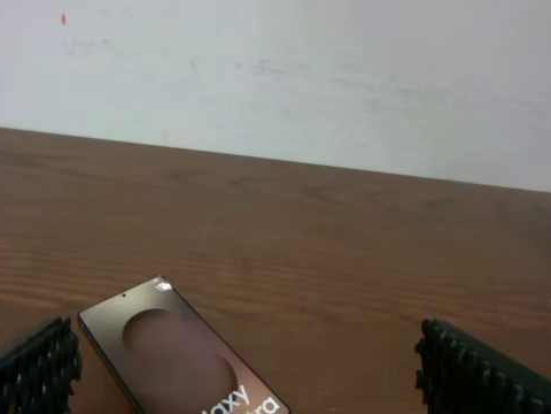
<question>From the wrist cam's point of view, where is the phone at (181, 374) relative to the gripper's aim, horizontally and vertically? Give it in meters. Format: JSON Positive means left and up.</question>
<answer>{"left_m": 0.05, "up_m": -0.15}</answer>
